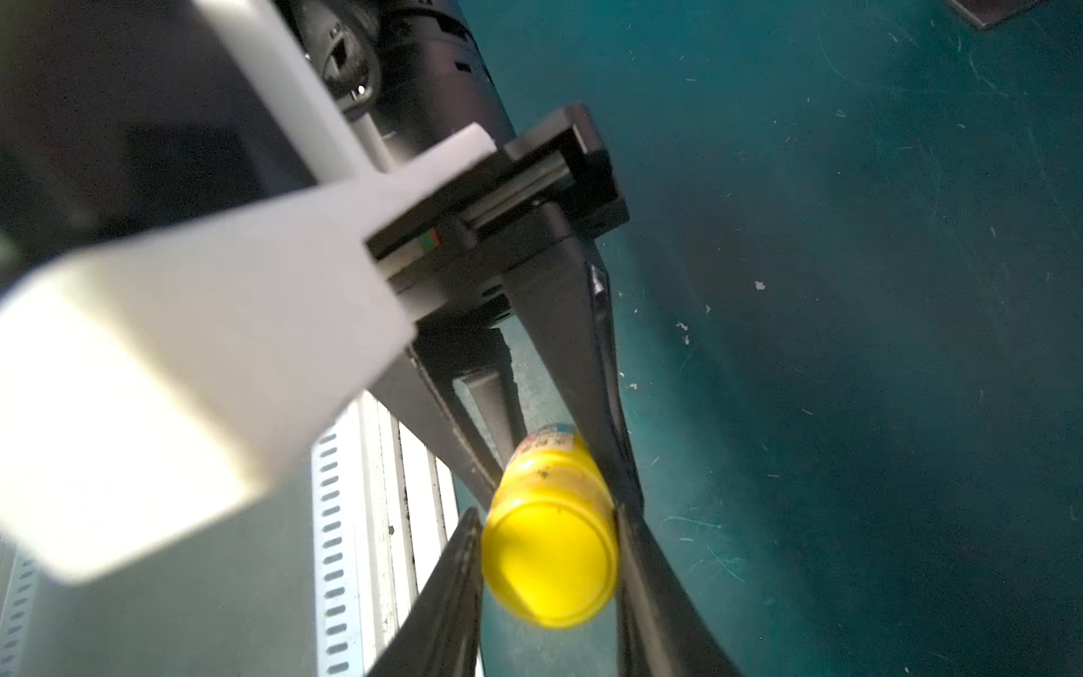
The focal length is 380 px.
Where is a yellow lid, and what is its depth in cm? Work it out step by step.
Pixel: (551, 565)
Opposite edges: (484, 528), (616, 525)
Span in the image = √((616 − 484)² + (528 − 525)²) = 132 px
Physical span ≈ 3.0 cm
Depth = focal length × physical span / span in the image = 380 × 3.0 / 132 = 8.6 cm
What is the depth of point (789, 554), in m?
0.223
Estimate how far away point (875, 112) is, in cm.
28.4
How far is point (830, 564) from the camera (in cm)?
21.7
